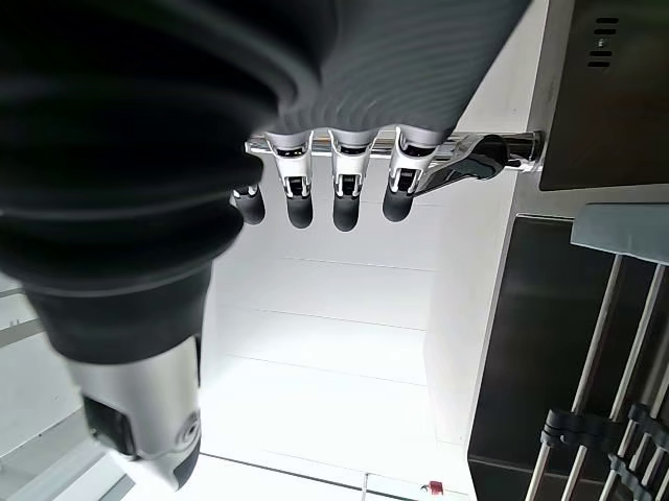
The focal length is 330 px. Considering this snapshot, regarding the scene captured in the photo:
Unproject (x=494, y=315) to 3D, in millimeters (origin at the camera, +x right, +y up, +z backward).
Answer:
(239, -65, -447)

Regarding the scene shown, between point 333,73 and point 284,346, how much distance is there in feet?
6.621

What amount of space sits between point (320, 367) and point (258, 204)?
1.899m

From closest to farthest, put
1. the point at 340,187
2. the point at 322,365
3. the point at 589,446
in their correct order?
1. the point at 340,187
2. the point at 589,446
3. the point at 322,365

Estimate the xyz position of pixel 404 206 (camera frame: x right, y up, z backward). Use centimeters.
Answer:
(4.7, 3.4, -18.0)

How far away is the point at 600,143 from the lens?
0.327 metres

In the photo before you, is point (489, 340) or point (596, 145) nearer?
point (596, 145)

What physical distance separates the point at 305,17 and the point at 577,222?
11.88 inches

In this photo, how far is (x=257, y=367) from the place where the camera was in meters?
2.082

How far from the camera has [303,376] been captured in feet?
6.597

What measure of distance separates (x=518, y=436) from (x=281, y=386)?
174.1cm

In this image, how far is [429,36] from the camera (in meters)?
0.062

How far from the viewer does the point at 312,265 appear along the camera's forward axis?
187.7 centimetres

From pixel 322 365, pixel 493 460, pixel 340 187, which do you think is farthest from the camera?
pixel 322 365

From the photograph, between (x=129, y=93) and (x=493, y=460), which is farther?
(x=493, y=460)

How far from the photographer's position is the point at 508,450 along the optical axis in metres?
0.481

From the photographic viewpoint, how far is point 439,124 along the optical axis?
96 millimetres

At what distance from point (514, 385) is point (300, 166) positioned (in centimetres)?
47.3

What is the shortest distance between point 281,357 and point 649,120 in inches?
75.80

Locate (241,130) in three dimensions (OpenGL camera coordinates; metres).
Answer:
(-0.014, 0.024, -0.059)

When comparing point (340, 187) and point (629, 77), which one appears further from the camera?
point (629, 77)

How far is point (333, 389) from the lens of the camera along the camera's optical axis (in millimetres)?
1978

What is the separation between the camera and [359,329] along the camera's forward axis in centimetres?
187.1
